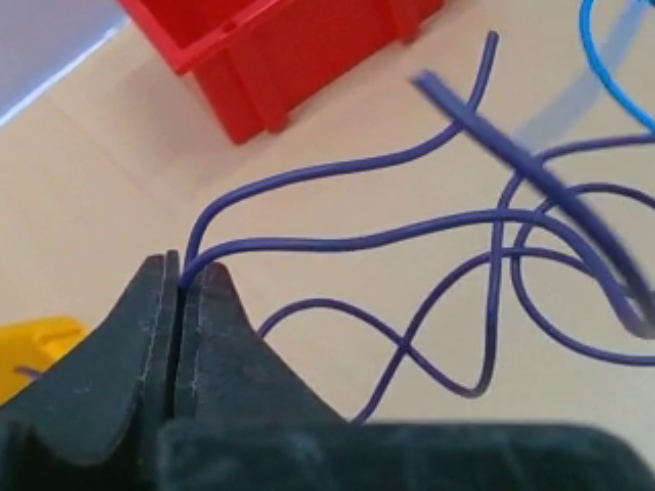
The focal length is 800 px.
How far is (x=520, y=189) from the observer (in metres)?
0.381

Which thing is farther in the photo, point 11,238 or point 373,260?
point 11,238

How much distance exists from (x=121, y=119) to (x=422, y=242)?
0.697ft

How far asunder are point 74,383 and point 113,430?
19 mm

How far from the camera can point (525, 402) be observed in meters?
0.329

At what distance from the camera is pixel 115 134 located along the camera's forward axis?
47.6 centimetres

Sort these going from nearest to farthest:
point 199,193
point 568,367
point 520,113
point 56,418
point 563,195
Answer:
point 56,418, point 568,367, point 563,195, point 520,113, point 199,193

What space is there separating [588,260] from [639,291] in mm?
25

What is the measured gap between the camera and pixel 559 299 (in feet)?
1.141

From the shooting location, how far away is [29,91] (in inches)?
20.65

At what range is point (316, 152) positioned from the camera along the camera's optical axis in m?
0.425

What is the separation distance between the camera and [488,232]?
0.373m

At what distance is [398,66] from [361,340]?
6.45 inches

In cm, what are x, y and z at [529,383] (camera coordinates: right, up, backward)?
(7.8, -5.4, -33.2)

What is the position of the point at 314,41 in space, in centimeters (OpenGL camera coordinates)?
(-0.7, 10.7, -41.8)

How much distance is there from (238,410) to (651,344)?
0.283 metres

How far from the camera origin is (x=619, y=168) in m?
0.374

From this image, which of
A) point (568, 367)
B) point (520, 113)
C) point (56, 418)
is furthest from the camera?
point (520, 113)

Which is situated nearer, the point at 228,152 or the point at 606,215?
the point at 606,215

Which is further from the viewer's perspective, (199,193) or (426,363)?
(199,193)

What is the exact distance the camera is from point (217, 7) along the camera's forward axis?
0.490 metres

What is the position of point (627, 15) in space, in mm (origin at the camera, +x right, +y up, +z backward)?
(151, 117, -419)
